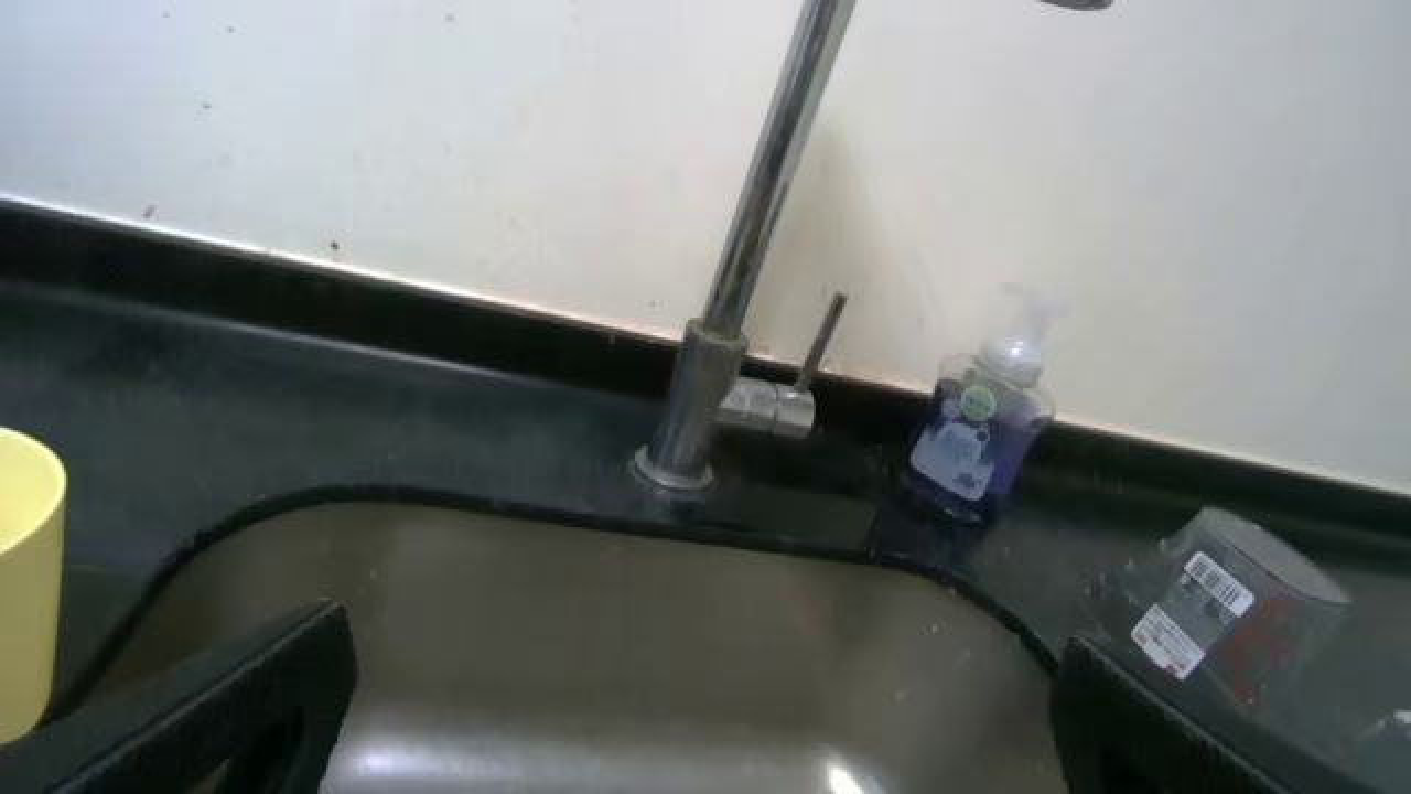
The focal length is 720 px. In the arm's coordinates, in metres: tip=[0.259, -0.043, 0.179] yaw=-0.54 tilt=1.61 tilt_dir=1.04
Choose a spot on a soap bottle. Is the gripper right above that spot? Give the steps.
Soap bottle: pixel (984, 431)
Spot straight below the gripper: below the picture
Error right in the picture ≈ 0.209 m
Error up in the picture ≈ 0.347 m
Picture right, in the arm's axes = (cos(yaw), sin(yaw)) = (cos(-0.54), sin(-0.54)) = (0.858, -0.514)
Picture up, in the arm's axes = (-sin(yaw), cos(yaw)) = (0.514, 0.858)
Move = error right · picture right + error up · picture up = 0.209 · (0.858, -0.514) + 0.347 · (0.514, 0.858) = (0.358, 0.190) m
Goal = tip + move = (0.259, -0.043) + (0.358, 0.190) = (0.617, 0.147) m
Distance to move = √(0.358² + 0.190²) = 0.405 m
Lined up (within 0.02 m)? 0.405 ≥ 0.02, so no
